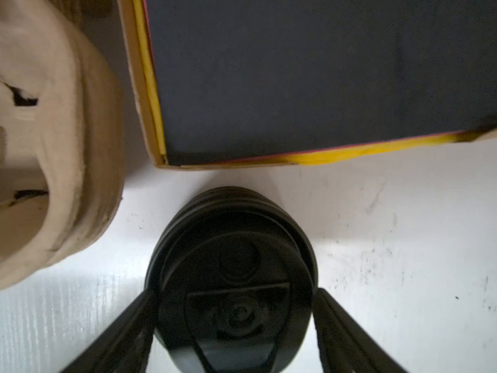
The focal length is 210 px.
What left-right shift would put the TCP in line with the dark sheet located at <278, 76>? -> right 21 mm
How far forward along the gripper's axis does the dark sheet located at <278, 76> sit relative to the gripper's fingertips? -> 41 mm
To aim at the dark sheet located at <278, 76>, must I shift up or down in what my camera sees? -> up
